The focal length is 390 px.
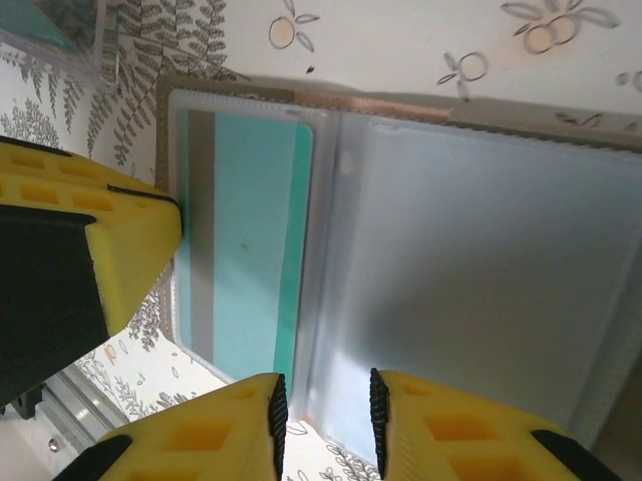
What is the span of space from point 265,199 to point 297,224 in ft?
0.041

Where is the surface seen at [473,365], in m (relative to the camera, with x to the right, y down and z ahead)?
(0.034, 0.029, 0.089)

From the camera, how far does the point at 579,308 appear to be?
0.247 feet

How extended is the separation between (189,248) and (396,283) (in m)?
0.075

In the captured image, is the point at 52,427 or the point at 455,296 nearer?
the point at 455,296

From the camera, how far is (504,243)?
0.262 ft

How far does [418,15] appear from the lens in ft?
0.281

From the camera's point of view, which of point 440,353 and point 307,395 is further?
point 307,395

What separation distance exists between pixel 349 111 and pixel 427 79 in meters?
0.019

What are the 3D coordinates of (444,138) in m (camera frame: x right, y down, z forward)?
(0.025, -0.021, 0.082)

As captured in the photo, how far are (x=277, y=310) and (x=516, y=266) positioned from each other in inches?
2.57

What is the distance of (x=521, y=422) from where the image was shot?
65 mm

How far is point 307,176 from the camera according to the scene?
0.324ft

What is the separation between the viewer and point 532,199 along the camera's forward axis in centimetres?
7.6

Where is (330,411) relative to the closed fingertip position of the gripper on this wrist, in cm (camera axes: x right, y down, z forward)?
(0.1, 1.6, 2.4)

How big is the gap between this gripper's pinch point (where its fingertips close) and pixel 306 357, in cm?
2.4

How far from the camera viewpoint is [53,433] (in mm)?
271

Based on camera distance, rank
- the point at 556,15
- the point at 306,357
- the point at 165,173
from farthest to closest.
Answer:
the point at 165,173
the point at 306,357
the point at 556,15

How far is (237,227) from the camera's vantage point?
0.117 metres

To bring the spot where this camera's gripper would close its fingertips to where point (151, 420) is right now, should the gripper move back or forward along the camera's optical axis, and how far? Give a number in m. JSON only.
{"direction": "back", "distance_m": 0.024}

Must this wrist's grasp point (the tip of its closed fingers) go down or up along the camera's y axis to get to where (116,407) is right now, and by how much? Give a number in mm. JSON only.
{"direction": "down", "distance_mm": 57}

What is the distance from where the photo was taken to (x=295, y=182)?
10.1cm

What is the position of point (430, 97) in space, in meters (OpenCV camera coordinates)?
(0.024, -0.032, 0.088)

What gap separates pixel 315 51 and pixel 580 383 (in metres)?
0.098

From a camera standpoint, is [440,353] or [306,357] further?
[306,357]

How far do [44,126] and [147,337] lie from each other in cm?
11.2

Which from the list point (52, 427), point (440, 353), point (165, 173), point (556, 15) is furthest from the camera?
point (52, 427)
